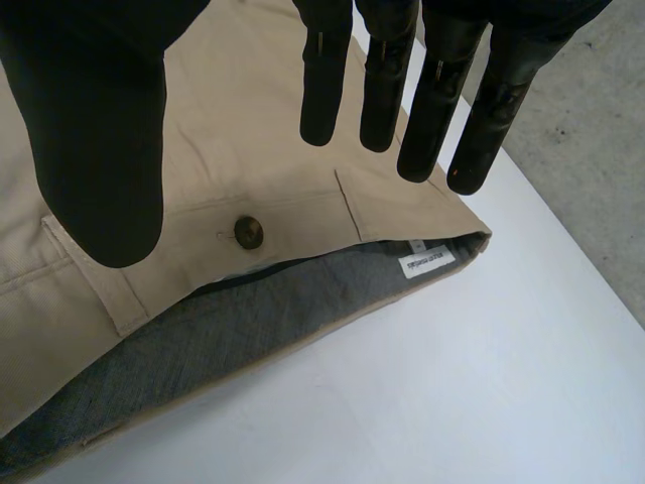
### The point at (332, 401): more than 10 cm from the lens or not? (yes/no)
yes

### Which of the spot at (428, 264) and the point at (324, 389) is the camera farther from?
Looks like the spot at (428, 264).

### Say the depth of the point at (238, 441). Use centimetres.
Approximately 17.5 cm.

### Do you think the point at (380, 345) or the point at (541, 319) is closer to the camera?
Looks like the point at (380, 345).

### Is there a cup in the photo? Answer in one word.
No

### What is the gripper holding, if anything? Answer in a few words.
Nothing that can be seen

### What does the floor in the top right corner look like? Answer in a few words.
Mottled grey, like concrete

